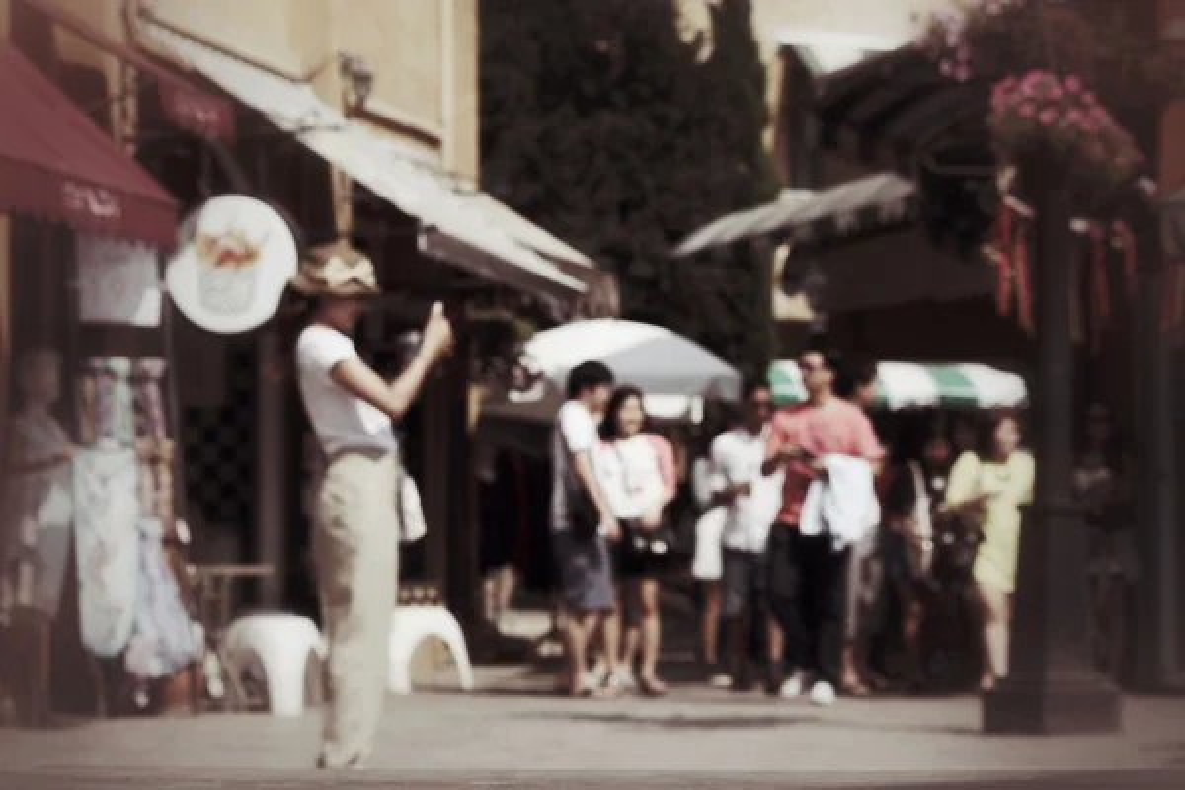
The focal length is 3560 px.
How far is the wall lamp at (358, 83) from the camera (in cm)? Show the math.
Opposite edges: (349, 53), (354, 114)
True span ≈ 40.4 cm
Apparent span = √((354 − 349)² + (114 − 53)²) = 61 px
Distance from the camera = focal length × true span ÷ apparent span = 3560 × 40.4 ÷ 61 = 2357.8 cm
